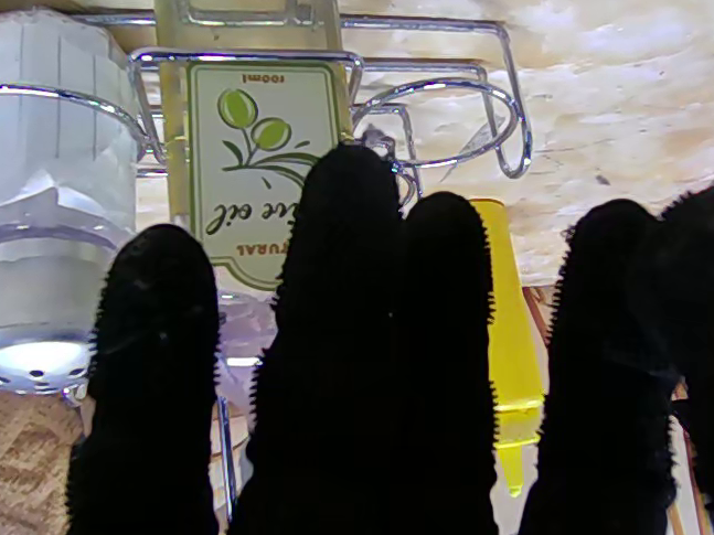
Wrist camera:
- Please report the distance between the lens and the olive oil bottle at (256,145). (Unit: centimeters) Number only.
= 13.7
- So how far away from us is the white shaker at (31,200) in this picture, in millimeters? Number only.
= 146
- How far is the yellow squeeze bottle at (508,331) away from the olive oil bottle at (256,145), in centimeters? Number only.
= 21.2
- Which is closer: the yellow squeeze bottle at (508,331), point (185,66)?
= point (185,66)
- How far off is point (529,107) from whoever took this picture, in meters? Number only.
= 0.244
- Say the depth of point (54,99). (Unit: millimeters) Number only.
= 154
